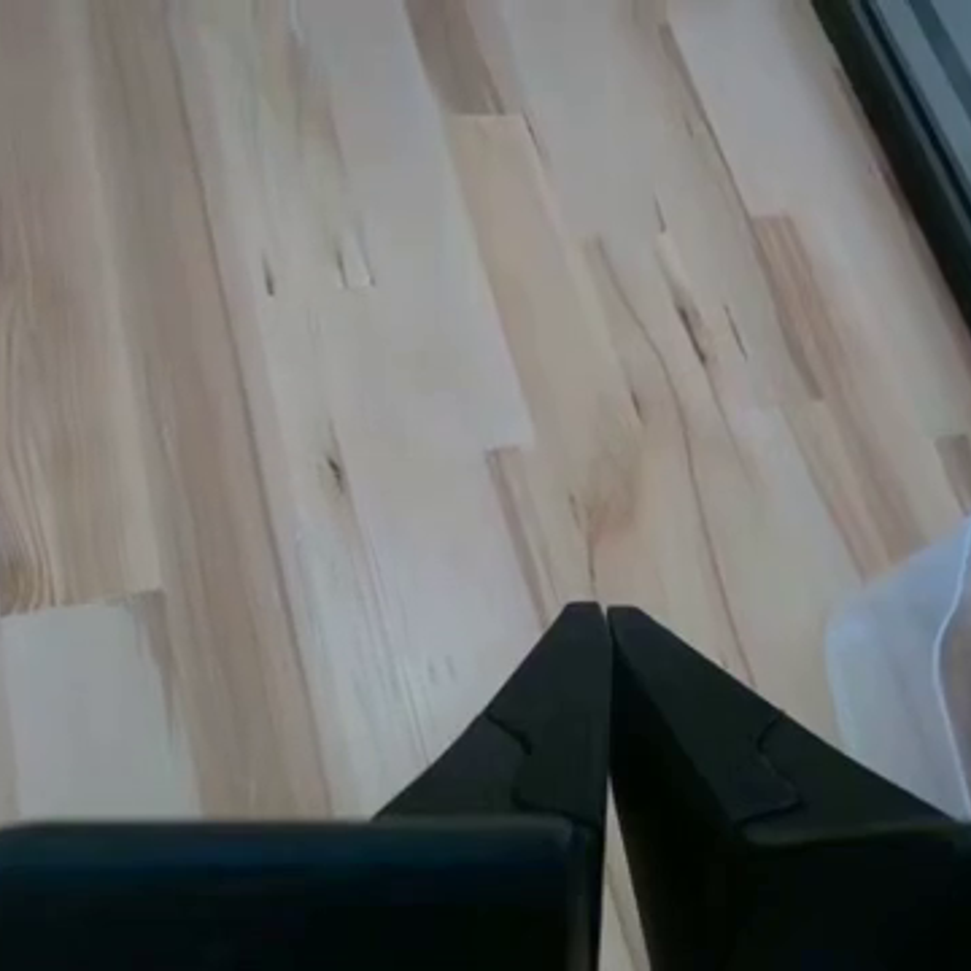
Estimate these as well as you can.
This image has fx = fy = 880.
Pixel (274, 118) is 0mm above the work surface.
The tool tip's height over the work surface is 174mm.
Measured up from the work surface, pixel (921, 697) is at 46mm.
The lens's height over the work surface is 275mm.
